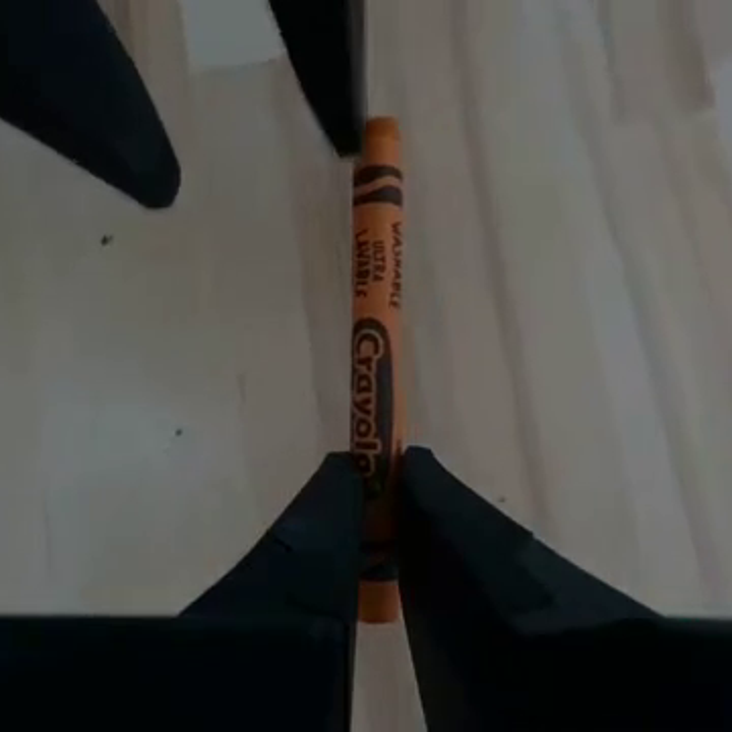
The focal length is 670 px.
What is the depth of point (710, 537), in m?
0.162
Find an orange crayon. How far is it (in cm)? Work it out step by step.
Pixel: (375, 196)
Opposite edges: (378, 118), (378, 621)
Apparent span = 621 − 118 = 503 px
Physical span ≈ 7.5 cm
Distance = focal length × physical span ÷ apparent span = 670 × 7.5 ÷ 503 = 10.0 cm
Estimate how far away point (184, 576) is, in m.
0.160
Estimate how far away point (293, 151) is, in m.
0.175
